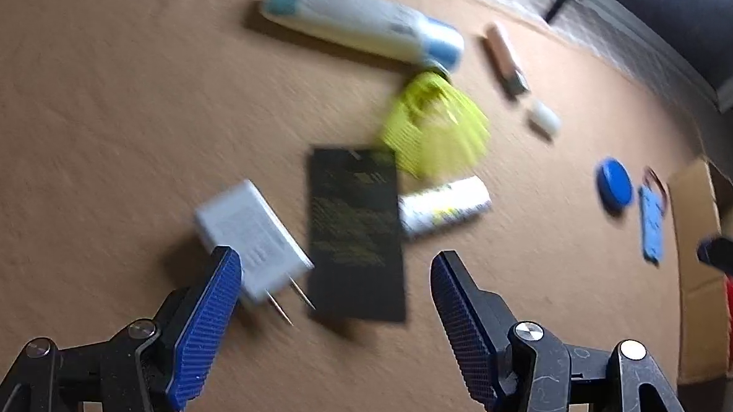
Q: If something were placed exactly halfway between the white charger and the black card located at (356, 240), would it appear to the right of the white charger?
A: yes
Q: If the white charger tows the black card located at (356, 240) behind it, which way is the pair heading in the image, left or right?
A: left
